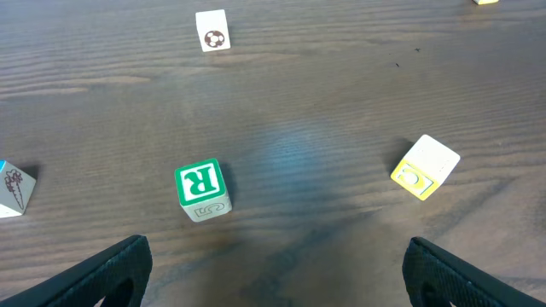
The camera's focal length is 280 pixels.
Compute the depth of point column 107, row 101 in camera coordinates.
26.6 centimeters
Which is farther from the spot the photo was taken from, point column 447, row 36 or point column 249, row 176?
point column 447, row 36
please estimate depth for point column 361, row 112
25.5 centimeters
Point column 16, row 30 or point column 356, row 217: which one is nearer the camera?
point column 356, row 217
distance point column 249, row 176 and point column 16, row 30
35.3 centimeters
how far is it point column 361, row 112 to point column 447, row 36
16.8 centimeters
